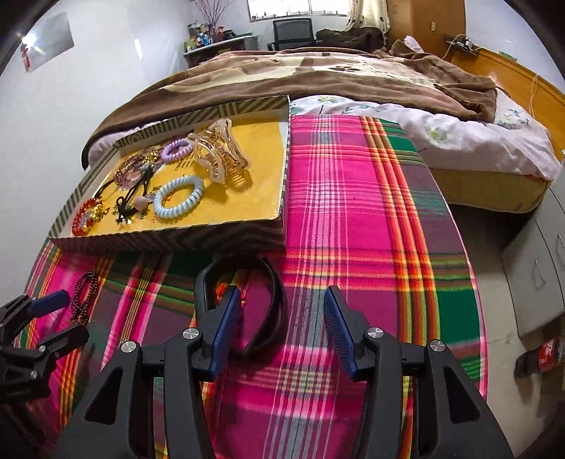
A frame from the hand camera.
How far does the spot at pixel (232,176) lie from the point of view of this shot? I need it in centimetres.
I'd say 20.4 centimeters.
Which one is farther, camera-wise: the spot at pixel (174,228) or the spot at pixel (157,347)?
That would be the spot at pixel (174,228).
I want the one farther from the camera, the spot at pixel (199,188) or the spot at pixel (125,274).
That would be the spot at pixel (199,188).
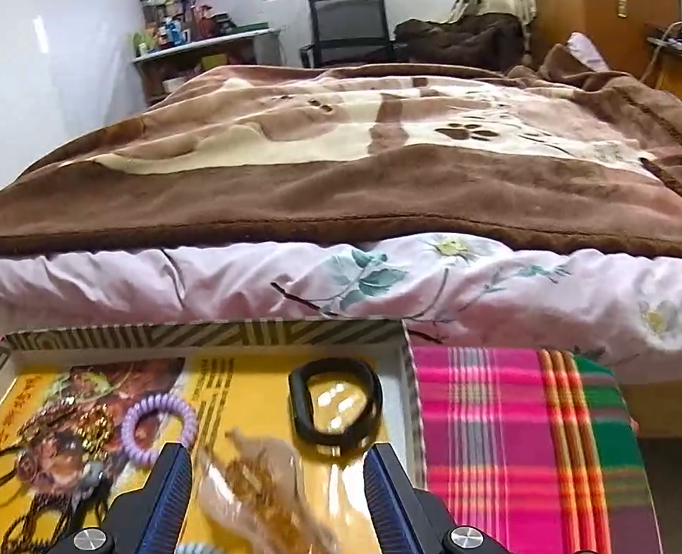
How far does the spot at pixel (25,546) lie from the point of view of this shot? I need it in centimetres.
I'd say 16.5 centimeters.
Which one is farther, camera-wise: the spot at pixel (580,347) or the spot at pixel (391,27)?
That would be the spot at pixel (391,27).
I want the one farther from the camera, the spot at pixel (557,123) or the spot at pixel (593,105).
That would be the spot at pixel (593,105).
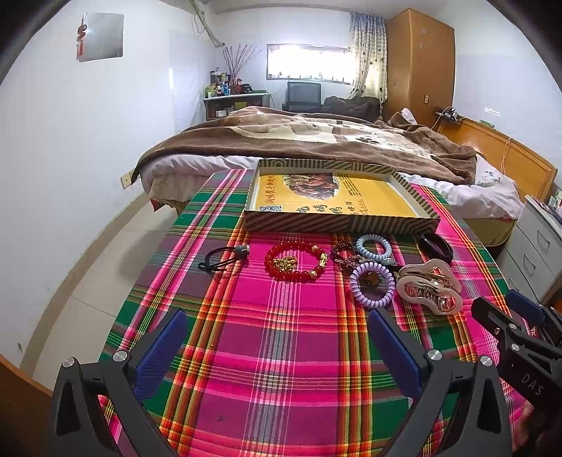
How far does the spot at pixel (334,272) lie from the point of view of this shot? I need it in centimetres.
I'd say 25.3 centimeters.
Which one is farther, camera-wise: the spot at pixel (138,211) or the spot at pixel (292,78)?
That would be the spot at pixel (292,78).
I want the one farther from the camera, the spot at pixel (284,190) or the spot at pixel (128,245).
That would be the spot at pixel (128,245).
